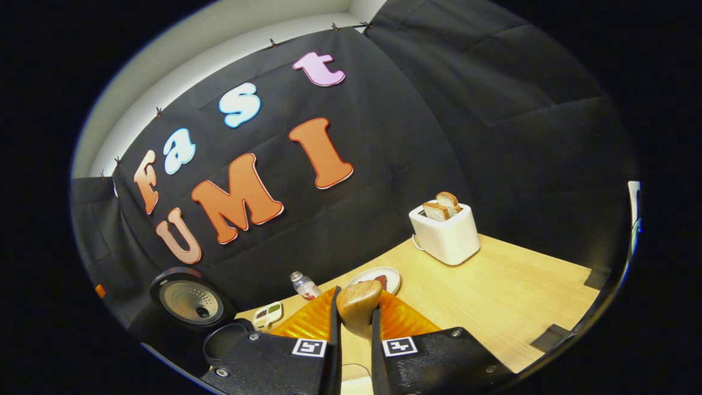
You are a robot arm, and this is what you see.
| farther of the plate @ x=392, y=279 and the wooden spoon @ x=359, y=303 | The plate. |
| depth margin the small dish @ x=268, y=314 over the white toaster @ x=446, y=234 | 17.2 cm. |
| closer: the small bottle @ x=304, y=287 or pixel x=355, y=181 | The small bottle @ x=304, y=287. |
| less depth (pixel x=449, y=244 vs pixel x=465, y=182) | Pixel x=449, y=244. |
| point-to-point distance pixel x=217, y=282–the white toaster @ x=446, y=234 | 106.5 cm. |
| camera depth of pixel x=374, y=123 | 75.0 cm. |
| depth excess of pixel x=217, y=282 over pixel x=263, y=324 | 19.9 cm. |
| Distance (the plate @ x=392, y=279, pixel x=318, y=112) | 75.8 cm. |
